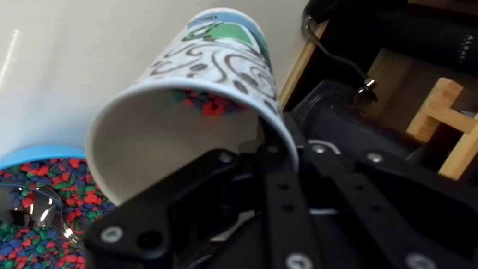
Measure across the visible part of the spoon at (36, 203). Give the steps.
Physical span ≈ 3.6 cm
Edge pixels: (28, 227), (42, 186)
Span in pixels = sqrt((42 - 28)^2 + (227 - 186)^2) = 43 px
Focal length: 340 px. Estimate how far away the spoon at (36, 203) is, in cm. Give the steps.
Distance = focal length * physical span / span in pixels = 340 * 3.6 / 43 = 28.5 cm
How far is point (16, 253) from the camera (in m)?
0.286
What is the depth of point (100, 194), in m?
0.303
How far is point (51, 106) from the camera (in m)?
0.286
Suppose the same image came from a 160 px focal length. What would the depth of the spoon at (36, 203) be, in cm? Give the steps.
Distance = focal length * physical span / span in pixels = 160 * 3.6 / 43 = 13.4 cm
